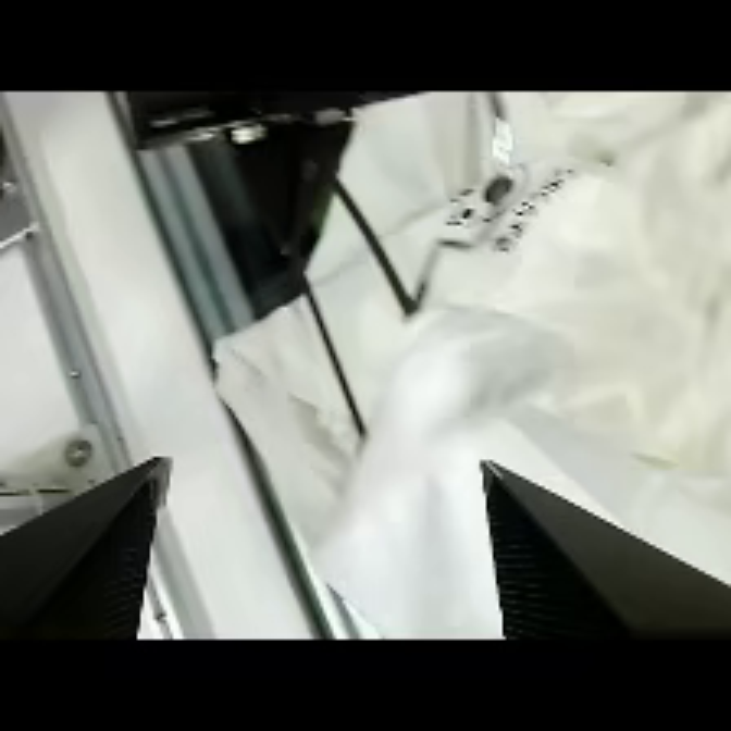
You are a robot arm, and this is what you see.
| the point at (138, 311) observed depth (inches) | 22.0 |
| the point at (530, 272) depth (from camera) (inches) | 17.5 |
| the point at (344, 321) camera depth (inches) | 19.9 |
